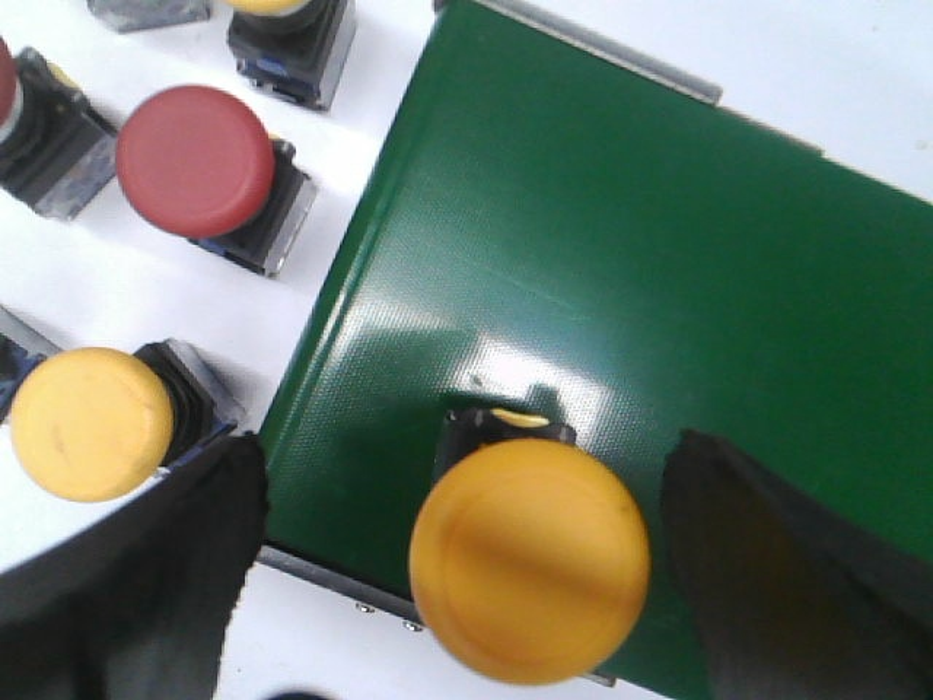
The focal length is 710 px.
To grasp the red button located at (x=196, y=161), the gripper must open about 38 mm.
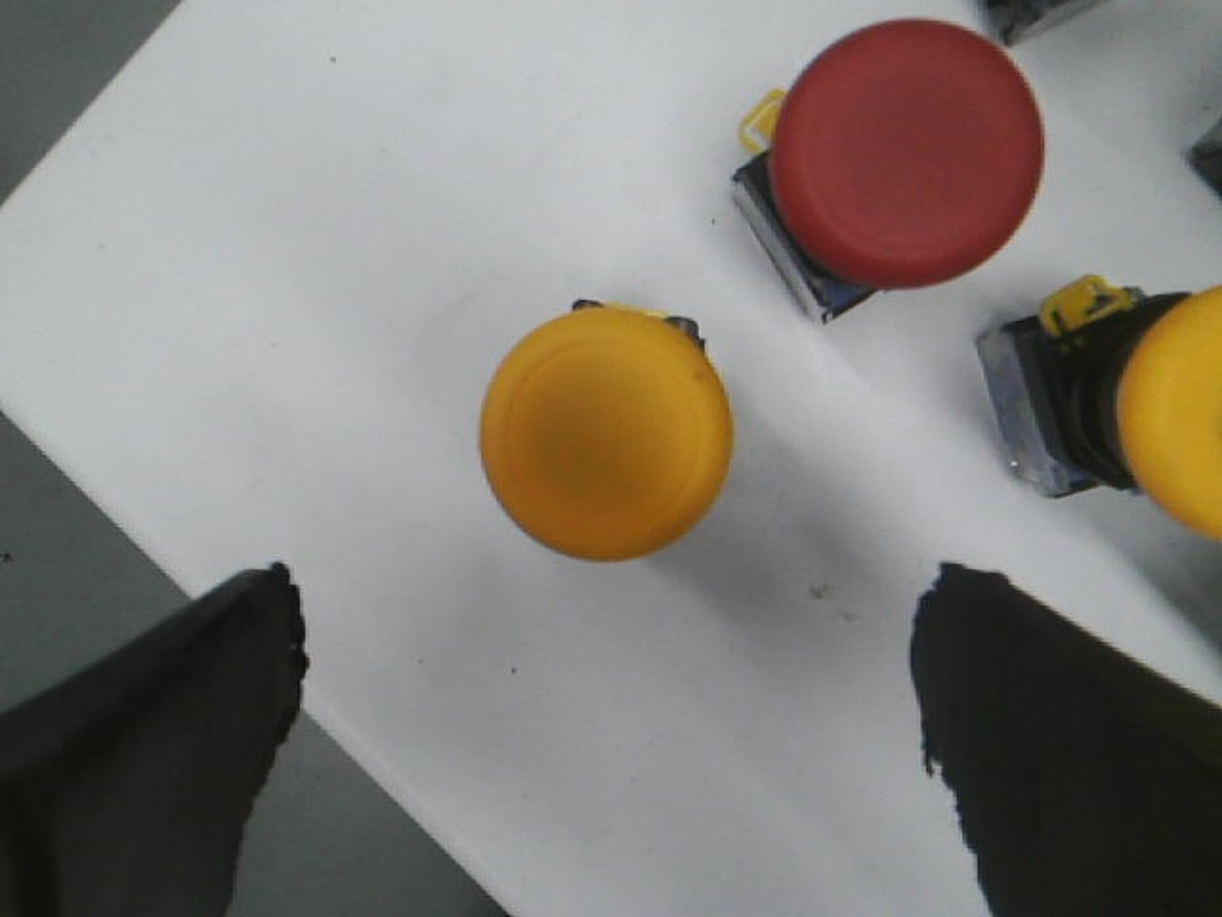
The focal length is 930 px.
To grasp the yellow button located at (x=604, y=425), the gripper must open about 38 mm.
